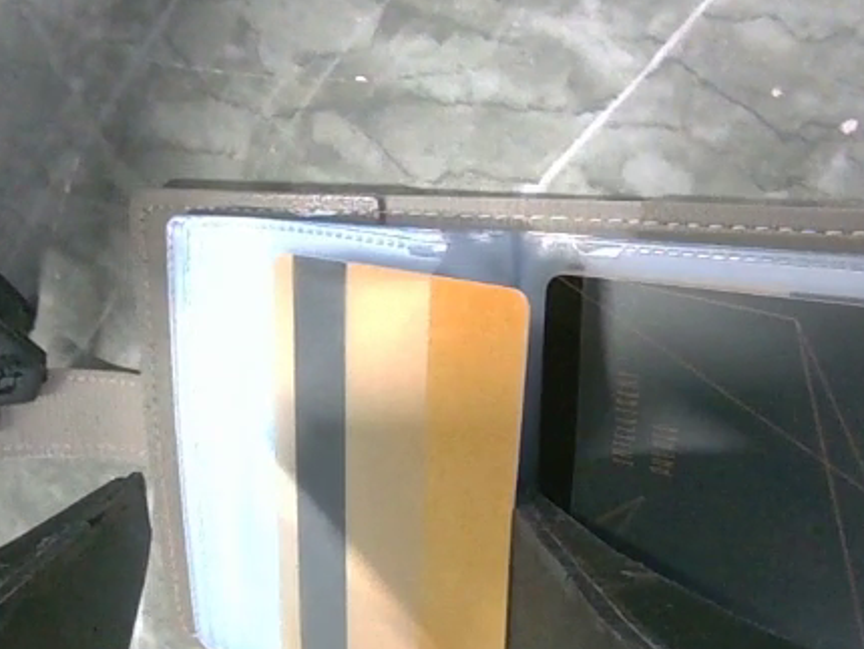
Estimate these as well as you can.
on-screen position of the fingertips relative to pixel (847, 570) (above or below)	Above.
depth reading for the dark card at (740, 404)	11.7 cm.
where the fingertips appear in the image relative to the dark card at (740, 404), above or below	Below.
